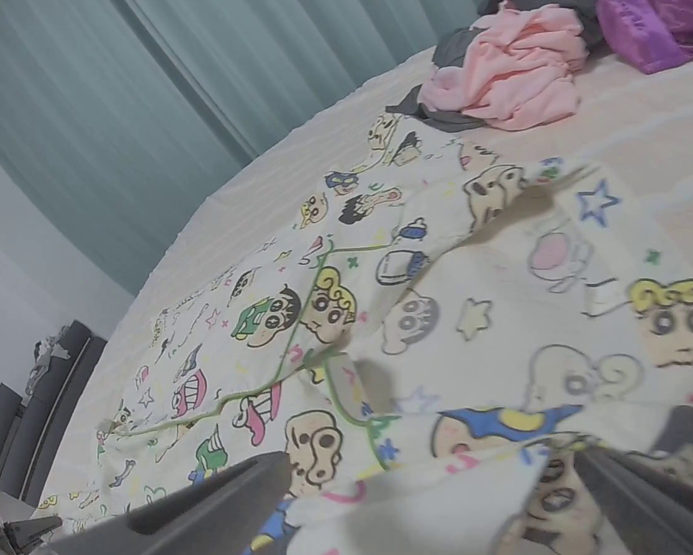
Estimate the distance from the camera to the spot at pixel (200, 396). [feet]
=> 0.9
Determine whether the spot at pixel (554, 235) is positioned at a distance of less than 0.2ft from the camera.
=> no
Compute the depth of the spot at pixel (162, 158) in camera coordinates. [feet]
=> 5.3
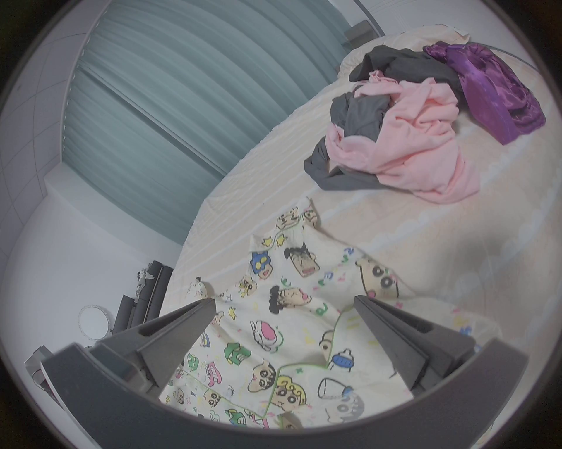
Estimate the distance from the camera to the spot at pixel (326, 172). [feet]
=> 0.8
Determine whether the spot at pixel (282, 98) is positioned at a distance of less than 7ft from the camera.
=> yes
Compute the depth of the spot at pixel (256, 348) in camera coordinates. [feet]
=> 0.5
